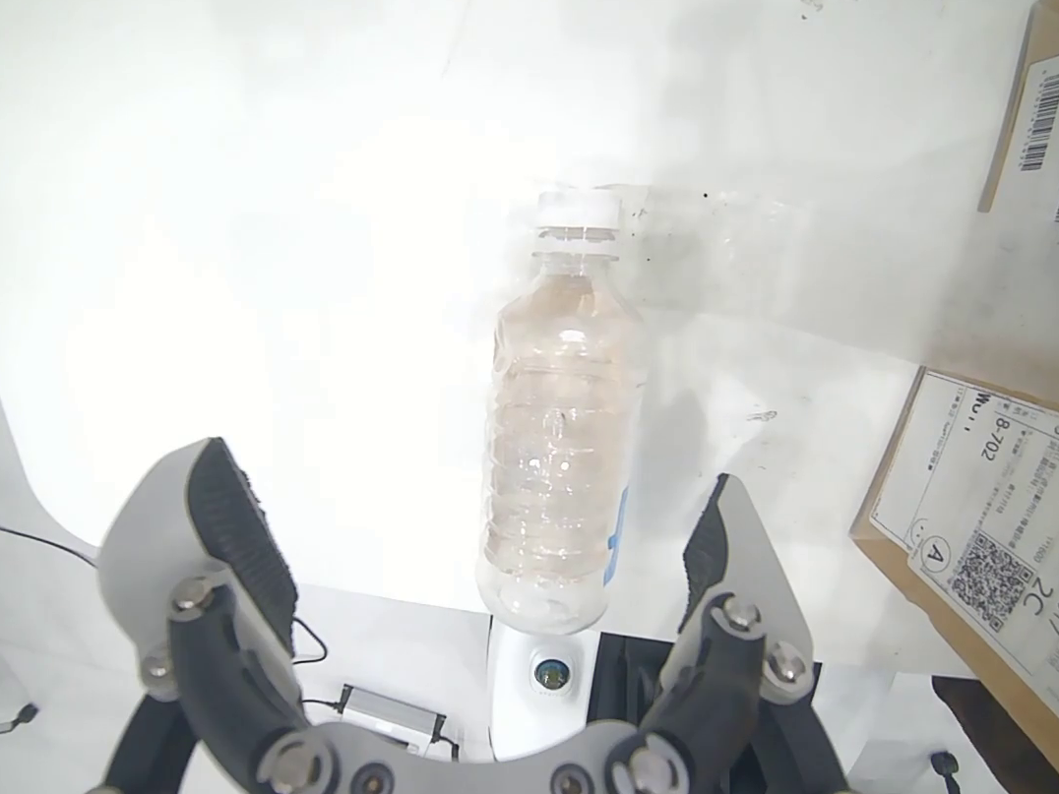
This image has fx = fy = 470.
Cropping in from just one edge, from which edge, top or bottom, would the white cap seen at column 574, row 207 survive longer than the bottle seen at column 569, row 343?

bottom

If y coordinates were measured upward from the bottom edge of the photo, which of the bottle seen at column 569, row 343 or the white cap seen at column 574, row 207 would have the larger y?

the white cap

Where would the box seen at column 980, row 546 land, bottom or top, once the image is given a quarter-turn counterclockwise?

top

